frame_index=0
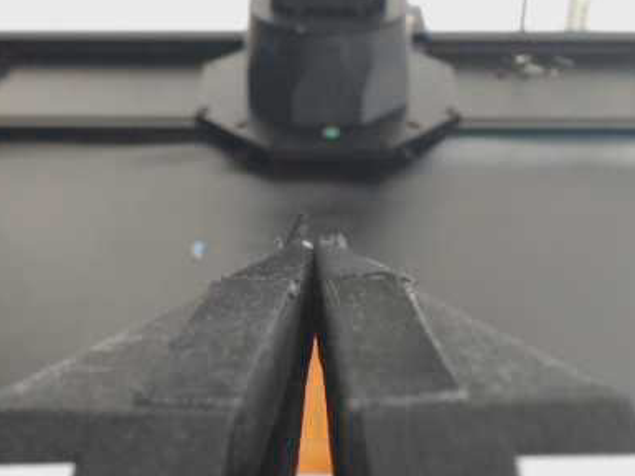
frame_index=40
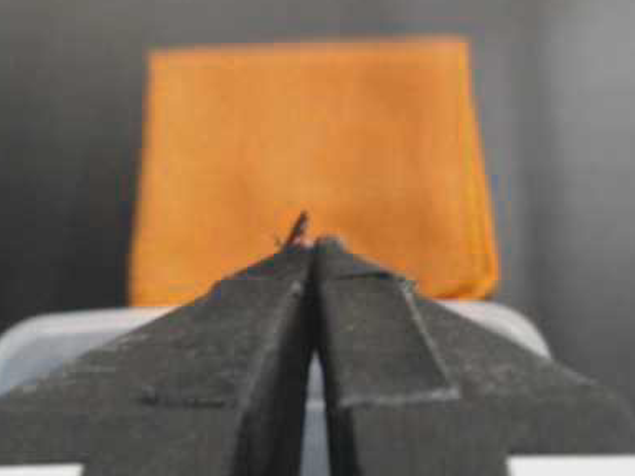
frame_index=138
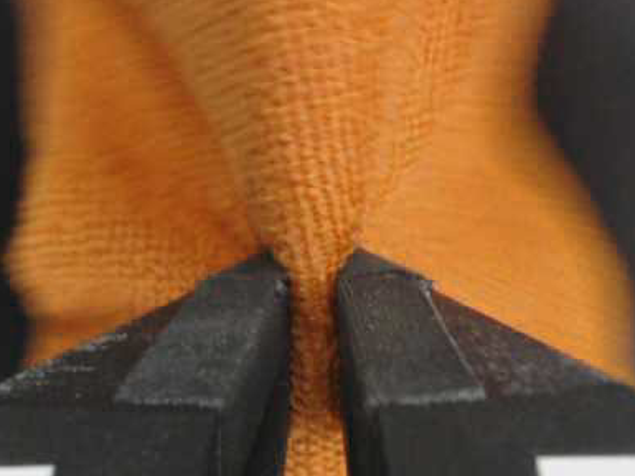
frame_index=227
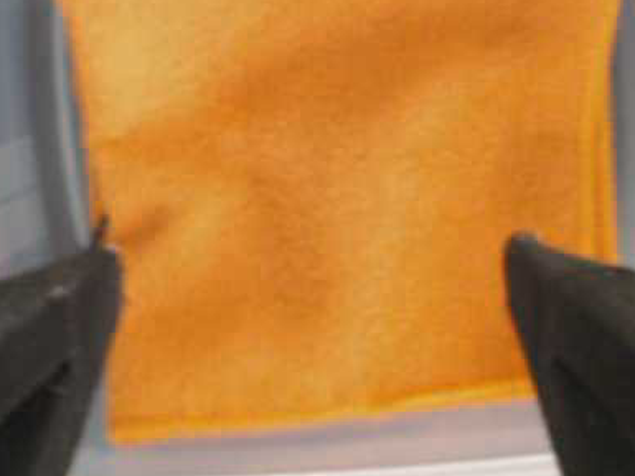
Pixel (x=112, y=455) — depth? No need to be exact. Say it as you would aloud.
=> Two hundred ninety-eight millimetres
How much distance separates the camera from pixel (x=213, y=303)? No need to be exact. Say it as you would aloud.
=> Three hundred six millimetres
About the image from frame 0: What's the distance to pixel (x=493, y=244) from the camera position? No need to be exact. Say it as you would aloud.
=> Six hundred ninety-eight millimetres
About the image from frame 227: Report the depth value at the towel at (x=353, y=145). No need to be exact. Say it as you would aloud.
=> Two hundred ninety-eight millimetres
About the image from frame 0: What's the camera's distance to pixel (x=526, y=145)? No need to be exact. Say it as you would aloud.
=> Eight hundred twenty-seven millimetres
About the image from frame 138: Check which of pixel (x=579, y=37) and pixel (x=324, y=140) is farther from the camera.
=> Pixel (x=579, y=37)
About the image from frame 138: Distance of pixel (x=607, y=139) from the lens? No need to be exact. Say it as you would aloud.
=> Two hundred two millimetres
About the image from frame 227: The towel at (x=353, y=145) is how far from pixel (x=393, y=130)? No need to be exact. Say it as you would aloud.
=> Twelve millimetres
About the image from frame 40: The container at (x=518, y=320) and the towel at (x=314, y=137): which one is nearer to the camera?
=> The container
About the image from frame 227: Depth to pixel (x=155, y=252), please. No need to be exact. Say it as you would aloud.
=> Three hundred five millimetres
